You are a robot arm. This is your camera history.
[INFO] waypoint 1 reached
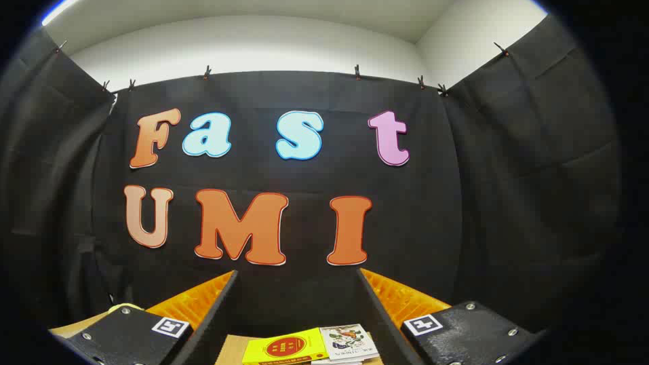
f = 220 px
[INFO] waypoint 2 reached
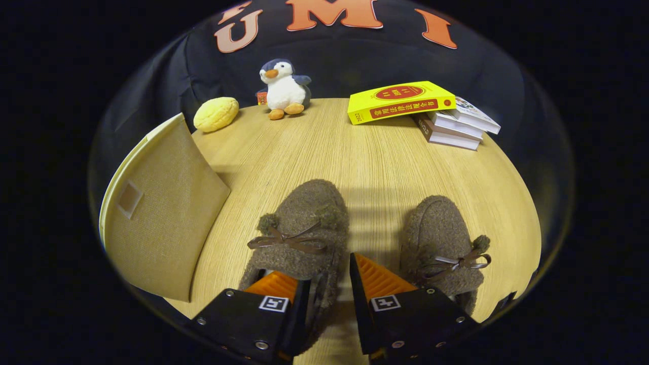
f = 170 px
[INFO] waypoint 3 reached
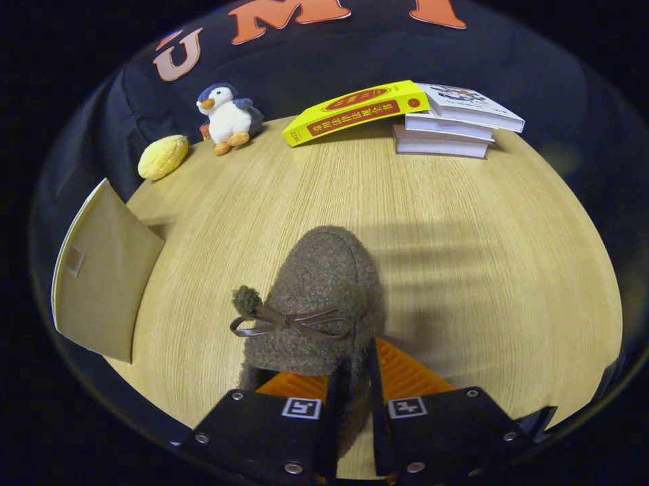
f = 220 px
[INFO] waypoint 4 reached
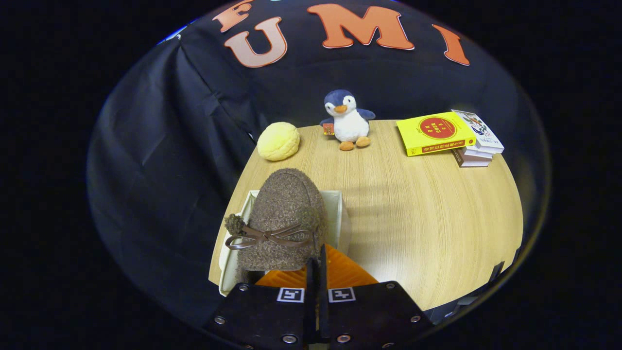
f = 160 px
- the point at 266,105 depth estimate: 77 cm
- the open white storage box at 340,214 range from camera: 23 cm
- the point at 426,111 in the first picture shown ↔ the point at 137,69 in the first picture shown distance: 218 cm
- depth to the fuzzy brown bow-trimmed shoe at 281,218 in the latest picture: 14 cm
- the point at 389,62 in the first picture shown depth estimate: 165 cm
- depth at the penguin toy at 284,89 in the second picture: 37 cm
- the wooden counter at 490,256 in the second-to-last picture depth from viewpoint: 19 cm
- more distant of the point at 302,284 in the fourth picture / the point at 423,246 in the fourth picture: the point at 423,246 in the fourth picture
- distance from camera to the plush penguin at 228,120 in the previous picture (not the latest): 41 cm
